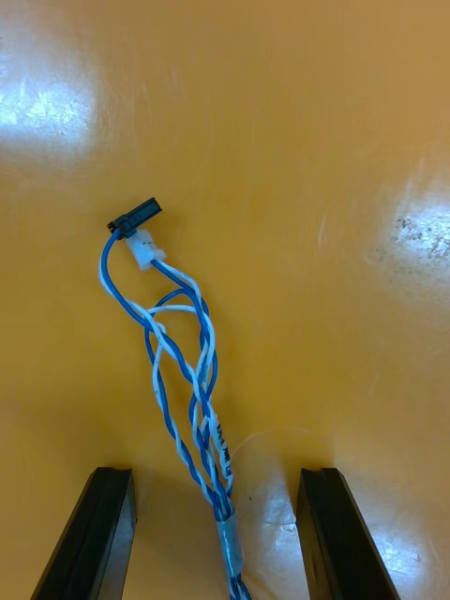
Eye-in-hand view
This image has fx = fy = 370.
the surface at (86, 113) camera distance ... 8.2 cm
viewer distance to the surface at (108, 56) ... 7.9 cm
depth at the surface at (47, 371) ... 9.6 cm
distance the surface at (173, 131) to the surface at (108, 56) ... 2.1 cm
